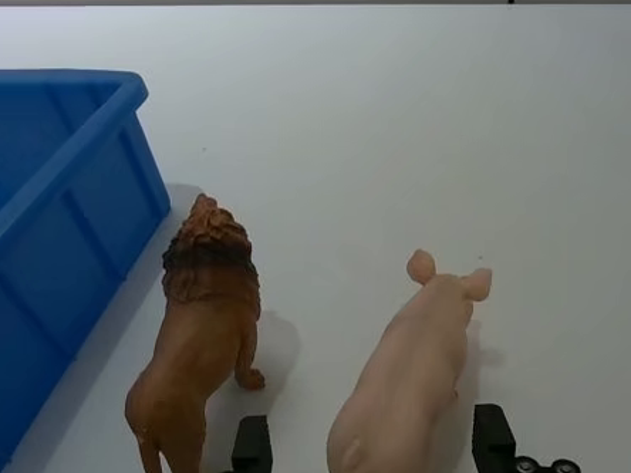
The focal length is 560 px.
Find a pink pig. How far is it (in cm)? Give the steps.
Pixel: (408, 378)
Opposite edges: (360, 377), (450, 407)
Apparent span = sqrt((450 - 360)**2 + (407 - 377)**2) = 95 px
Physical span ~ 3.0 cm
Distance from the camera = focal length * physical span / apparent span = 560 * 3.0 / 95 = 17.7 cm
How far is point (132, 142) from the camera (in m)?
0.26
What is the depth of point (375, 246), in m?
0.28
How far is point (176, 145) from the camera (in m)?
0.35
